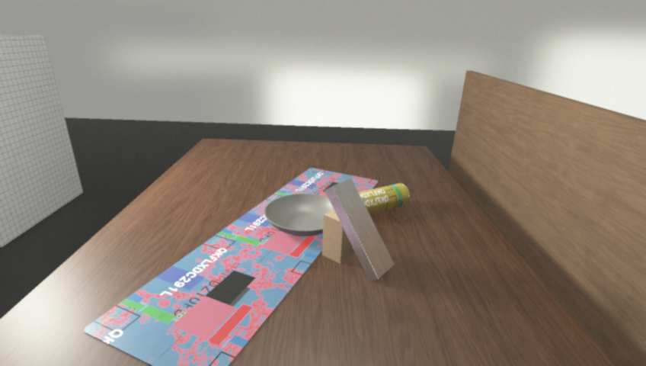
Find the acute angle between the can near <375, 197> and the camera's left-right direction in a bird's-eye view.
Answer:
30 deg.
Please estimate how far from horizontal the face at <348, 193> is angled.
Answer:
52 deg.
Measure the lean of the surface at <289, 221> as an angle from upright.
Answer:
89 deg.
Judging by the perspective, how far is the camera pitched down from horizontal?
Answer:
23 deg.
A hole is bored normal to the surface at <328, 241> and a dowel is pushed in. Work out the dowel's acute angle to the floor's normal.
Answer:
90 deg.
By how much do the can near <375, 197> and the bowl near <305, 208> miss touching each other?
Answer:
1.4 in.
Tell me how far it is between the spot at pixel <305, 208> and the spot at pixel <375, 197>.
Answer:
6.1 in.
